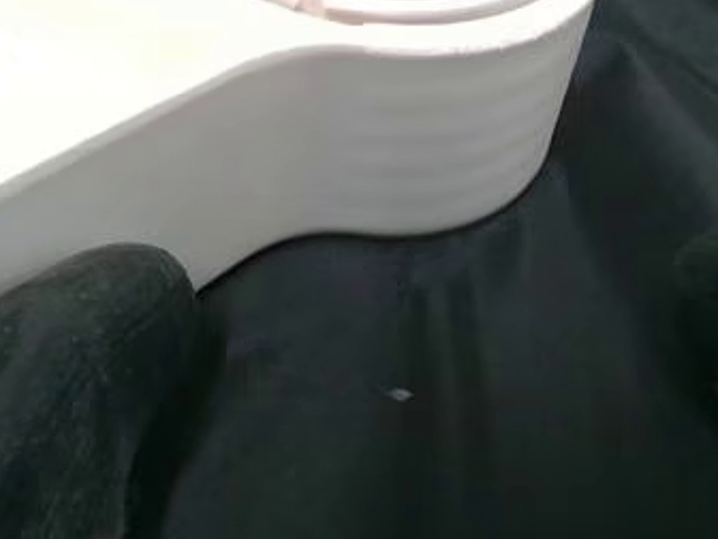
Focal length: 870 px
The spot at pixel (x=1, y=229) is at a depth of 7.9 cm.
In terms of distance to the camera, between the spot at pixel (x=86, y=450) and the spot at pixel (x=430, y=413) the larger belongs to the spot at pixel (x=430, y=413).
Looking through the camera, the spot at pixel (x=603, y=356) is about 10.5 cm away.
Going straight from the spot at pixel (x=1, y=229) to the spot at pixel (x=48, y=441) covers 2.3 cm.
Ranking the spot at pixel (x=259, y=69) and the spot at pixel (x=48, y=441) by depth, the farther comes out as the spot at pixel (x=259, y=69).
The camera is separated from the spot at pixel (x=313, y=174) by 10.4 cm.
